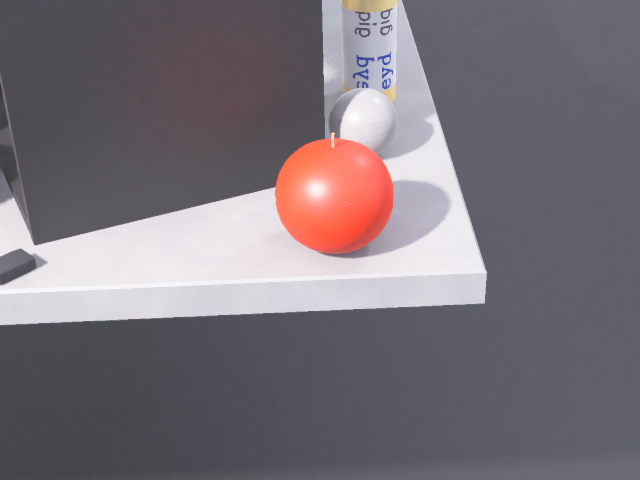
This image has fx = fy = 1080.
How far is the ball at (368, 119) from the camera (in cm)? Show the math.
Real size ~ 5.4 cm
Edges: (332, 106), (396, 129)
Size in the image = sqrt((396 - 332)**2 + (129 - 106)**2) = 68 px
Distance = focal length * real size / size in the image = 1080 * 5.4 / 68 = 85.8 cm
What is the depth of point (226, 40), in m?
0.768
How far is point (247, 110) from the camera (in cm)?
80.3
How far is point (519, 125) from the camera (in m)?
2.328
